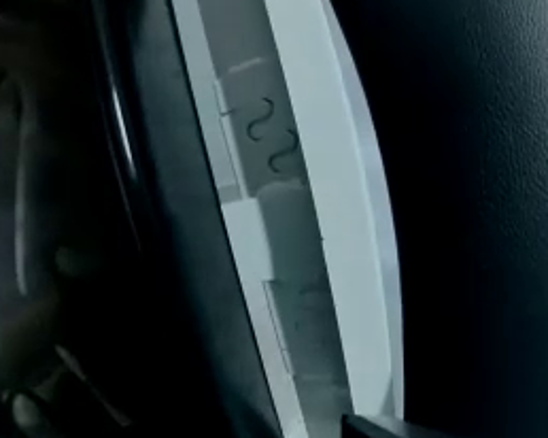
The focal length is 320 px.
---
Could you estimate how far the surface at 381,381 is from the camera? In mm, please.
Approximately 148 mm.
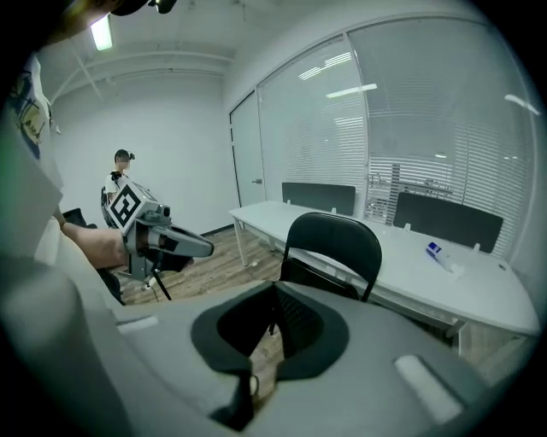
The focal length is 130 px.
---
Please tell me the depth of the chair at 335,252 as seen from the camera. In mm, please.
Depth: 488 mm.
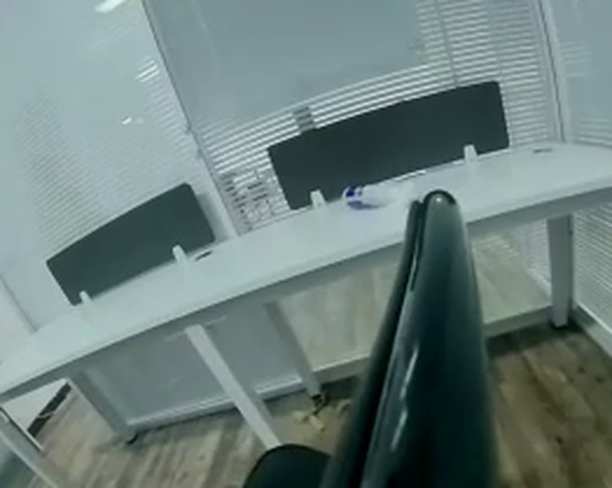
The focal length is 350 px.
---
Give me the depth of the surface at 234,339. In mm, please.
Estimated at 1512 mm.
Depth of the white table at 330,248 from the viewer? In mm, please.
The white table at 330,248 sits about 742 mm away.
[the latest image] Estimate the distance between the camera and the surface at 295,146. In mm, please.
Around 1213 mm.
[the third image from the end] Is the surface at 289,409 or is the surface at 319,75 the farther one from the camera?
The surface at 289,409 is farther.
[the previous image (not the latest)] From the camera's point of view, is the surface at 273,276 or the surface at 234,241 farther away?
My answer is the surface at 234,241.
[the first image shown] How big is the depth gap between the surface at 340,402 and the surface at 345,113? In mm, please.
40 mm.
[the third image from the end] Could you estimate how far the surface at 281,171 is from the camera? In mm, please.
It's about 165 mm away.
